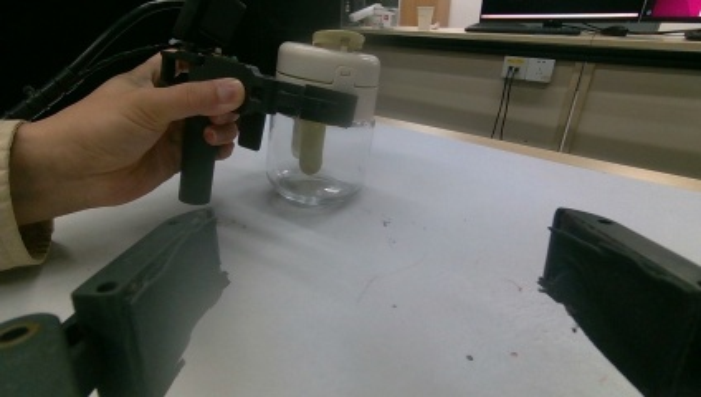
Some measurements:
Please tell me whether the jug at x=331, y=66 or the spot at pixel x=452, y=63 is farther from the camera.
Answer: The spot at pixel x=452, y=63
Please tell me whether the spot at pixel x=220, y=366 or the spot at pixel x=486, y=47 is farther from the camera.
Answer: The spot at pixel x=486, y=47
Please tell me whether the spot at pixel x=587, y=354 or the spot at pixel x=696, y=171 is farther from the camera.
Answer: The spot at pixel x=696, y=171
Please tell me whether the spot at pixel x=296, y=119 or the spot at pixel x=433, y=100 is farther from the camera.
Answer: The spot at pixel x=433, y=100
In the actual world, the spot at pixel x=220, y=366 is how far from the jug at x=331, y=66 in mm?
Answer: 194 mm
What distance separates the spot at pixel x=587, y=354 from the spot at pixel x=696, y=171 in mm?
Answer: 1435 mm
